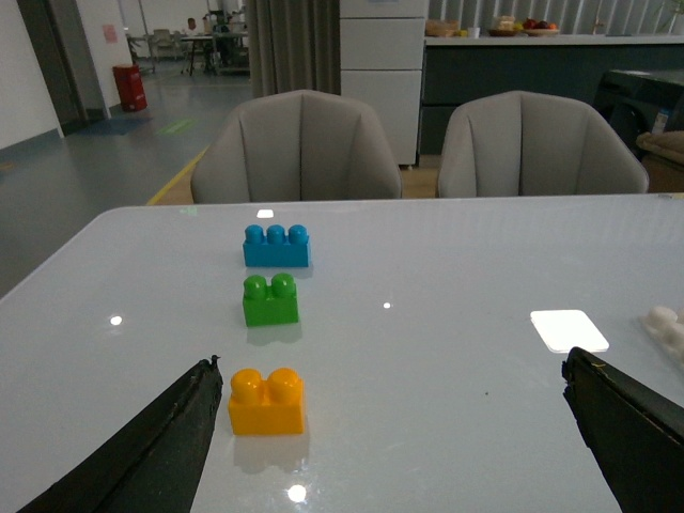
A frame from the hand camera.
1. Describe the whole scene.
Three colourful toy bricks sit on a glossy white table, with a small white square and a pale object towards the right side. Two rounded, light grey chairs stand at the far side of the table. Behind them are a dark counter with a pale top, white cabinet doors, a curtain and an open room with a grey floor.
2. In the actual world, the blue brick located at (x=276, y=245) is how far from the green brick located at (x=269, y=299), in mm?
140
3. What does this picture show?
It shows three toy building bricks, one blue, one green and one orange, in a rough line on a shiny white table, with dark gripper fingers in the foreground.
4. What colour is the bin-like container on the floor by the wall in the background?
The container is red.
